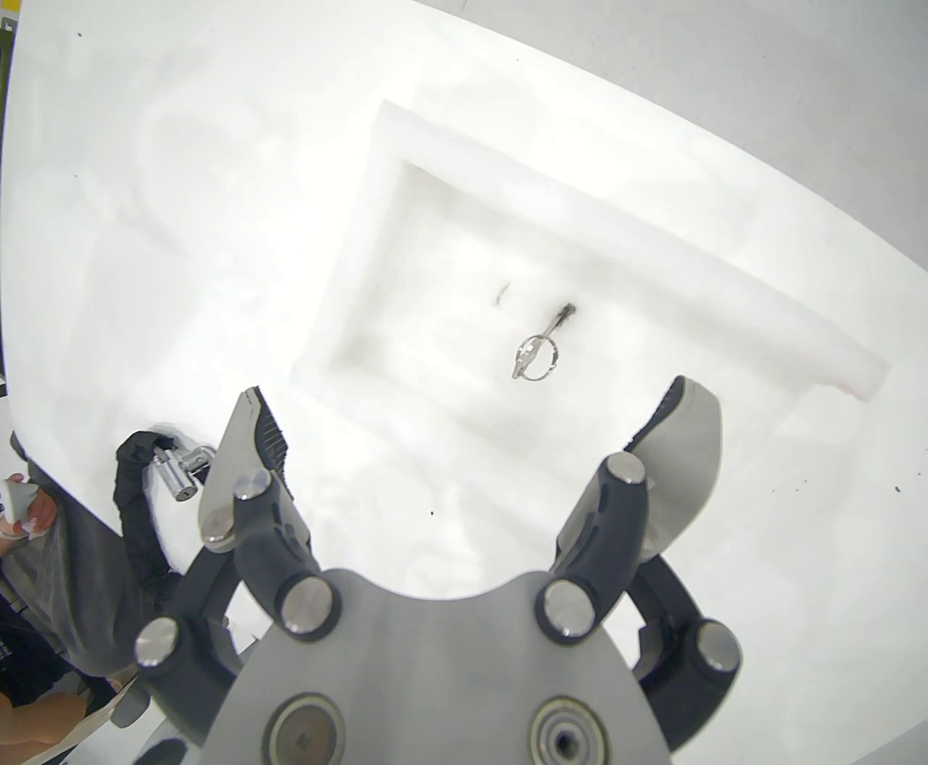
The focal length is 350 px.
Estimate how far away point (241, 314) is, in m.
0.263
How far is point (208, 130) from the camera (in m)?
0.224
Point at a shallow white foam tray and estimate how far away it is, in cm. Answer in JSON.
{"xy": [462, 251], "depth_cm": 20.1}
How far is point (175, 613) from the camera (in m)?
0.069
